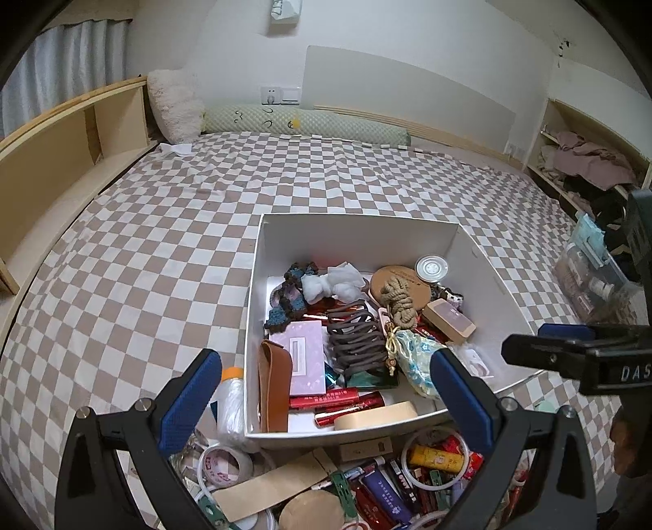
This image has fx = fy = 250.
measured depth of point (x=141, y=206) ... 459 mm
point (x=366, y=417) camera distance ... 218 mm
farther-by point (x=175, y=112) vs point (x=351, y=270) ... 295 mm
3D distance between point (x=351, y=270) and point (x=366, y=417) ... 174 mm
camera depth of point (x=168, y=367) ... 258 mm
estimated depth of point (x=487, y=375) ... 260 mm
